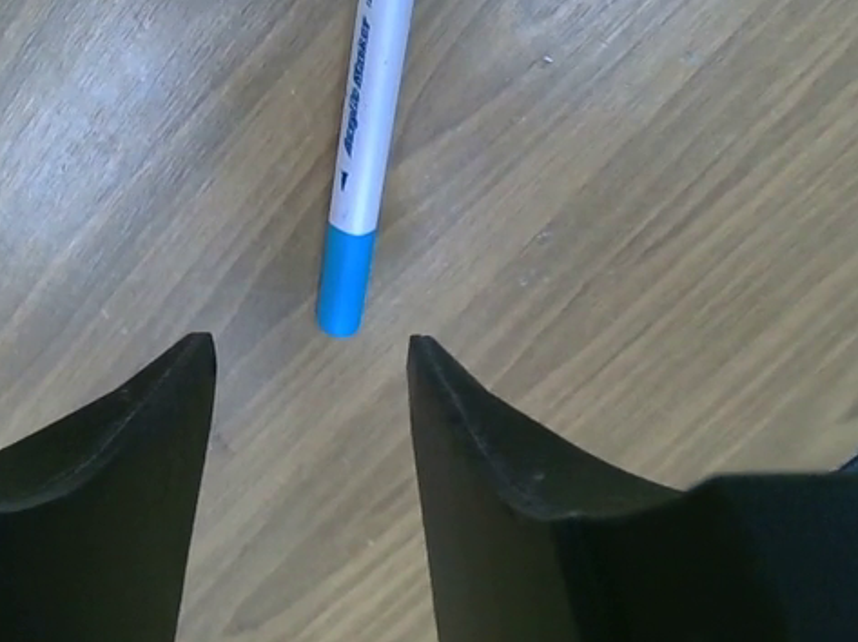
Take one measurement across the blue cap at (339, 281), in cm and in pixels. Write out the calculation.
Physical span ≈ 1.2 cm
Opposite edges: (322, 279), (367, 285)
Span in pixels = sqrt((367 - 322)^2 + (285 - 279)^2) = 45 px
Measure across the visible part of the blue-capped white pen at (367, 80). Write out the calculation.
Physical span ≈ 1.3 cm
Opposite edges: (348, 78), (400, 85)
Span in pixels = sqrt((400 - 348)^2 + (85 - 78)^2) = 52 px
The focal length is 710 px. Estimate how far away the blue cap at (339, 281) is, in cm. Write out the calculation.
Depth = focal length * physical span / span in pixels = 710 * 1.2 / 45 = 18.9 cm
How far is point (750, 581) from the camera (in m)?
0.032
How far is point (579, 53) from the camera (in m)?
0.180
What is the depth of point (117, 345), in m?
0.203
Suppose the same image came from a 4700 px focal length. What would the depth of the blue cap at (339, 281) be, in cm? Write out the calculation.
Depth = focal length * physical span / span in pixels = 4700 * 1.2 / 45 = 125.3 cm
